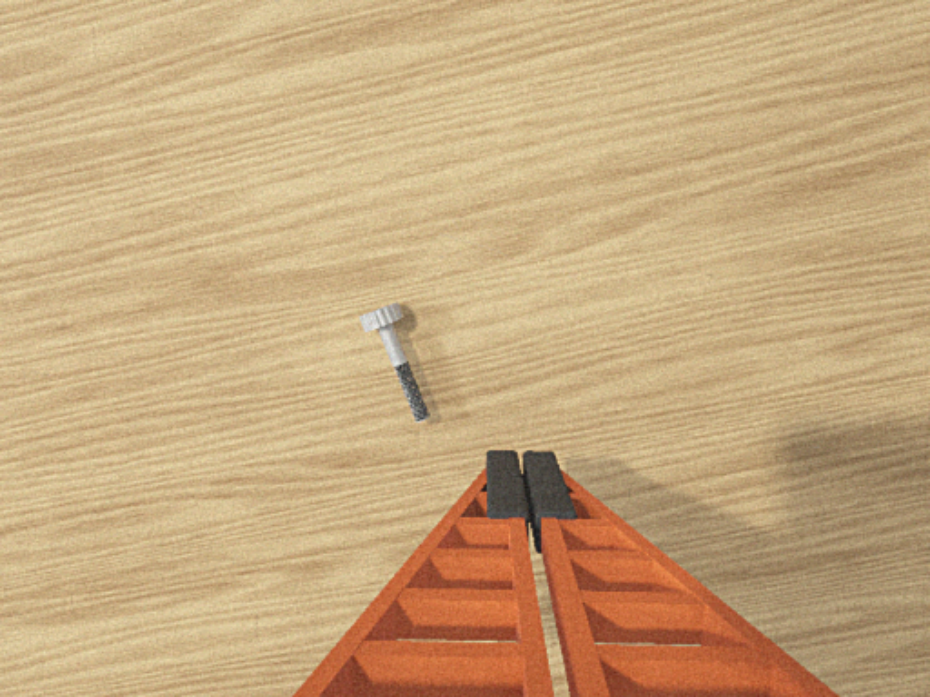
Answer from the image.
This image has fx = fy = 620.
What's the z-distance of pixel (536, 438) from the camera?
Roughly 7 inches from the viewpoint.

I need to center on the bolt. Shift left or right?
Easy: left.

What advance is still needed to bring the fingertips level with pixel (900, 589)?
I'd say 2 inches.

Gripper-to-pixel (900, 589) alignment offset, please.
Just 5 inches right and 2 inches down.

